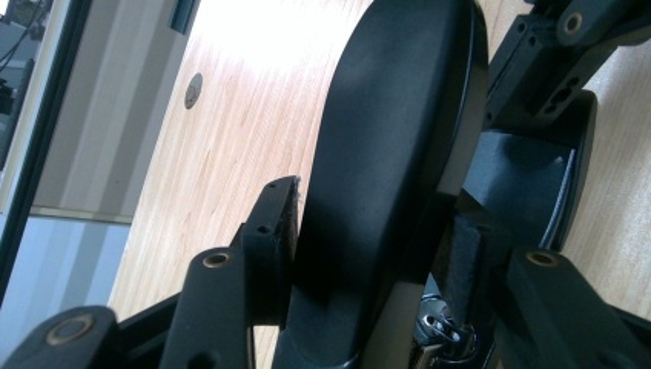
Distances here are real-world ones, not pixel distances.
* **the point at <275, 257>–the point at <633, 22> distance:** 10 cm.
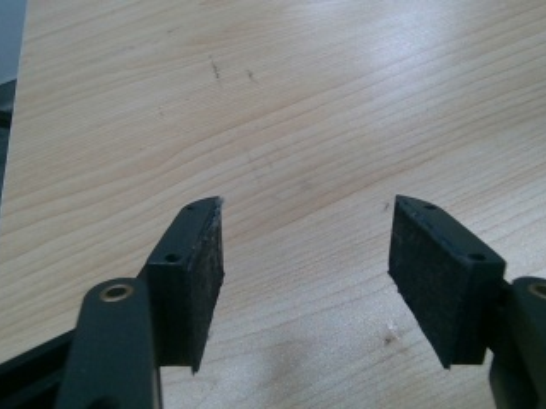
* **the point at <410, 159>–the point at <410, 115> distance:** 3 cm.
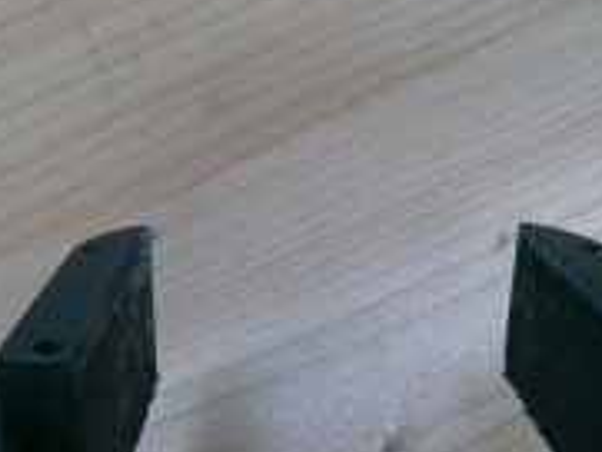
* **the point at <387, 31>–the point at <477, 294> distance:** 7 cm.
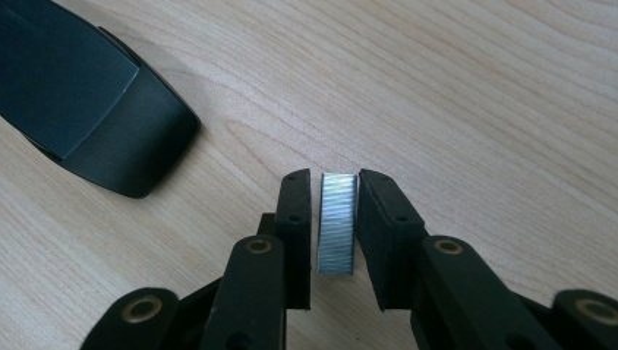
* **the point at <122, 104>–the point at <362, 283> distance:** 11 cm.
